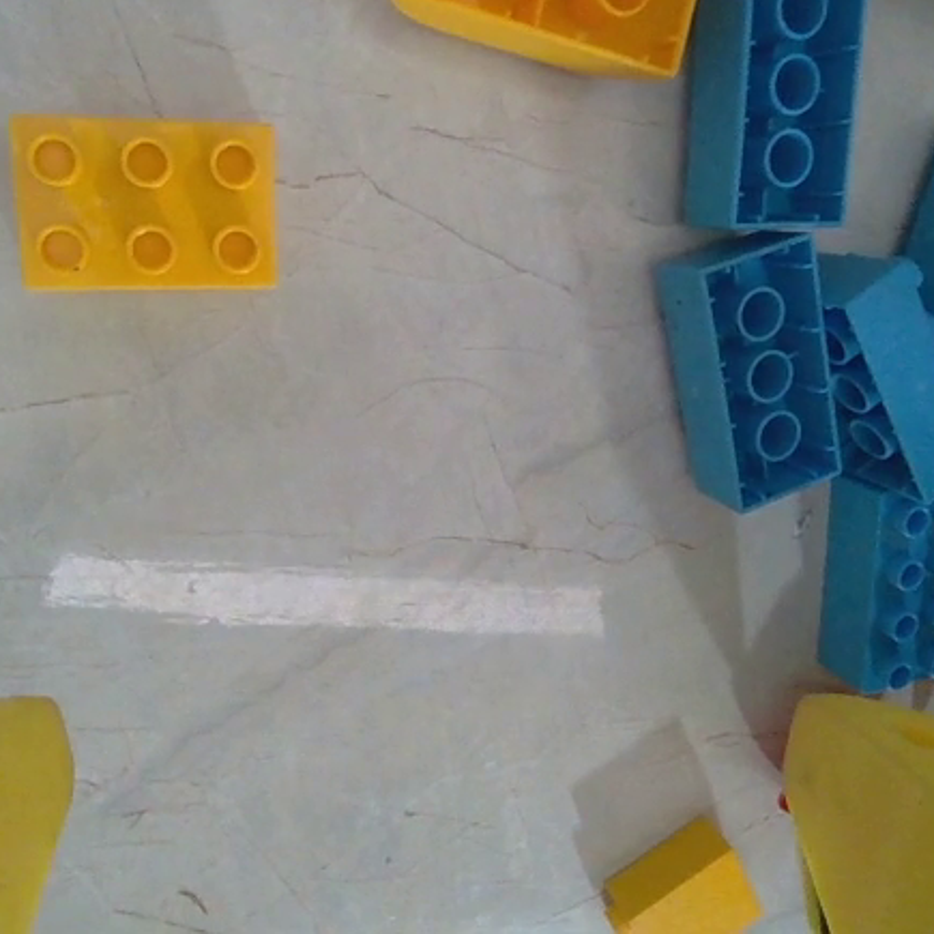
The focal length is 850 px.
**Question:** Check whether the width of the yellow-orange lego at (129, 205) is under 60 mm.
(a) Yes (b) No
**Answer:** a

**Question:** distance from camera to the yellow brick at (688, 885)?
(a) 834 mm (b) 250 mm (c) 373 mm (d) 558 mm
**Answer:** b

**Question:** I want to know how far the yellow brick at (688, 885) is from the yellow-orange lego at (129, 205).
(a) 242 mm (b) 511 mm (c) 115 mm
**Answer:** a

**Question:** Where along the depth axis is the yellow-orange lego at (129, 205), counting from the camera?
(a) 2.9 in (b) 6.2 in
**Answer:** b

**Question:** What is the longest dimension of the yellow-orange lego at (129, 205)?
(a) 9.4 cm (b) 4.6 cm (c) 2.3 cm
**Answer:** b

